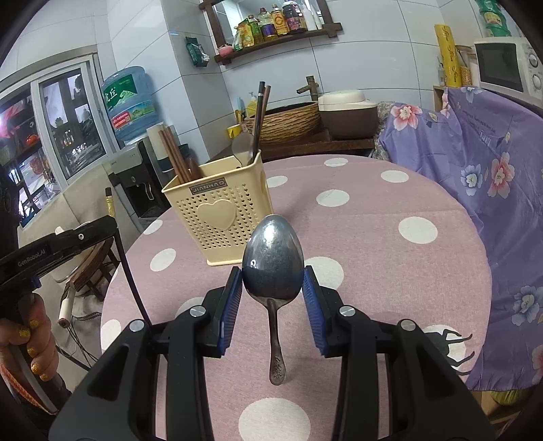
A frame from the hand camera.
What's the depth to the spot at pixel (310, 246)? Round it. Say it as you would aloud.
thirty-two centimetres
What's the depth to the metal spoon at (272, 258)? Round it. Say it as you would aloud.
eleven centimetres
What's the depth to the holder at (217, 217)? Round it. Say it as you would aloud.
twenty-eight centimetres
